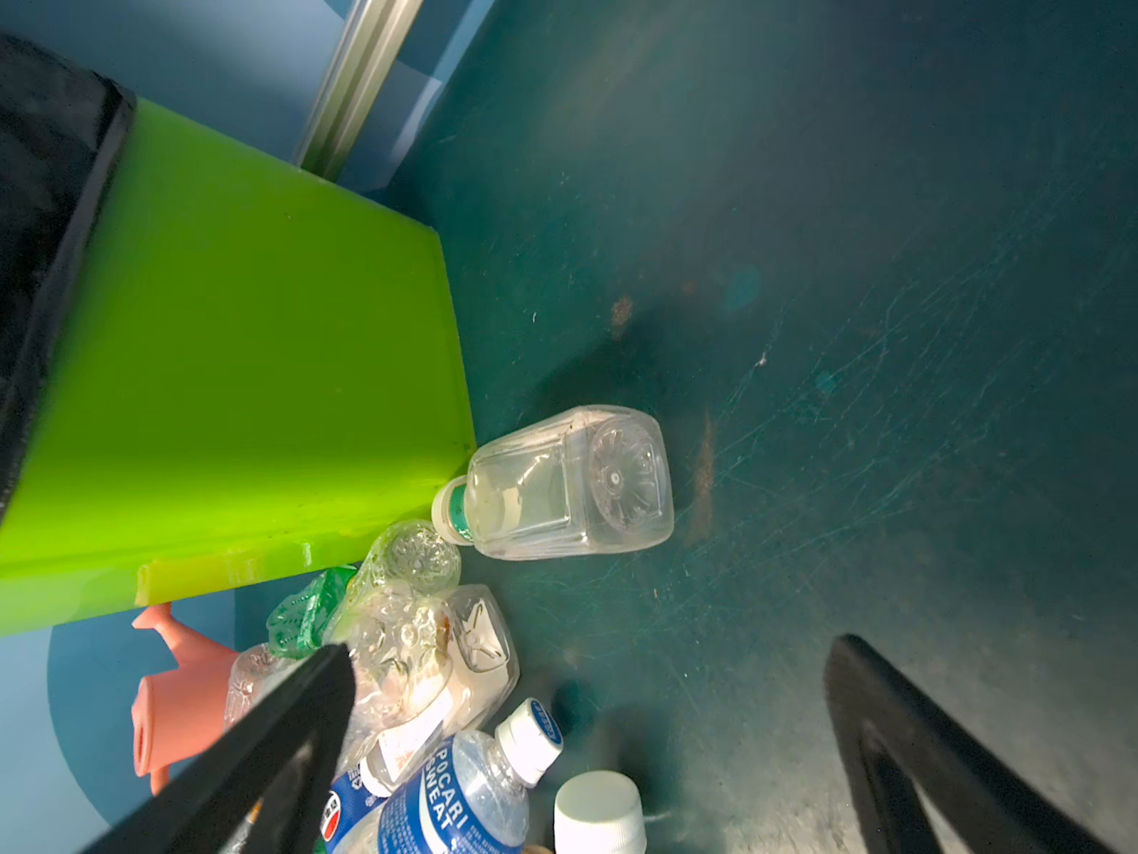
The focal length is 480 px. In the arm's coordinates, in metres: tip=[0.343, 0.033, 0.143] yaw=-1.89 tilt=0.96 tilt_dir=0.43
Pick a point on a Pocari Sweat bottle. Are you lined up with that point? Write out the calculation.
Pocari Sweat bottle: at (459, 808)
Where the gripper would land if lowered straight down: (797, 572)
Gap right in the image ≈ -0.141 m
Gap up in the image ≈ -0.107 m
Image right, in the arm's axes = (cos(yaw), sin(yaw)) = (cos(-1.89), sin(-1.89)) = (-0.314, -0.949)
Image up, in the arm's axes = (-sin(yaw), cos(yaw)) = (0.949, -0.314)
Move = gap right * image right + gap up * image up = -0.141 * (-0.314, -0.949) + (-0.107) * (0.949, -0.314) = (-0.057, 0.167) m
Goal = tip + move = (0.343, 0.033) + (-0.057, 0.167) = (0.286, 0.200) m
Length of the move = sqrt((-0.057)^2 + 0.167^2) = 0.176 m
Lined up (within 0.02 m)? 0.176 >= 0.02, so no
